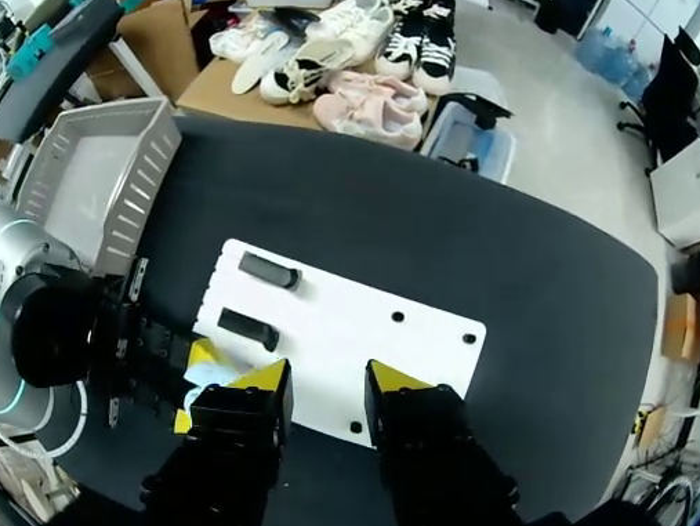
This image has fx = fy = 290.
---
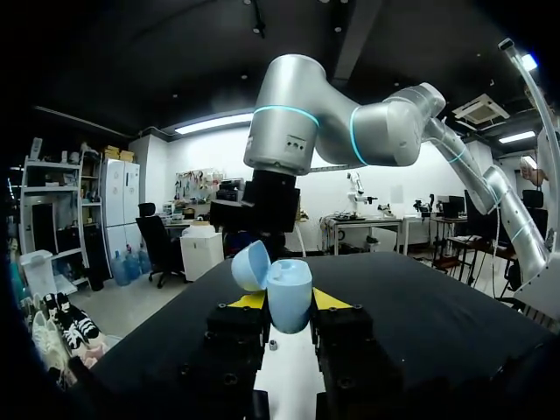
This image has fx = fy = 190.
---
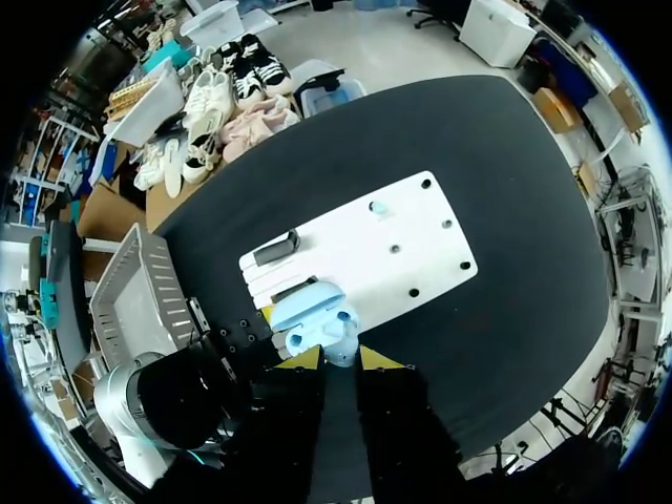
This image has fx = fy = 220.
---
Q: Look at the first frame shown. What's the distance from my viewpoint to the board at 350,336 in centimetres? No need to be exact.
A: 28 cm
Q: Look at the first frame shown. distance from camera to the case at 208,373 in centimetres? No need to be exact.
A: 14 cm
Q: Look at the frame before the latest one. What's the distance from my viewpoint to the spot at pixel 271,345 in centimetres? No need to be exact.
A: 20 cm
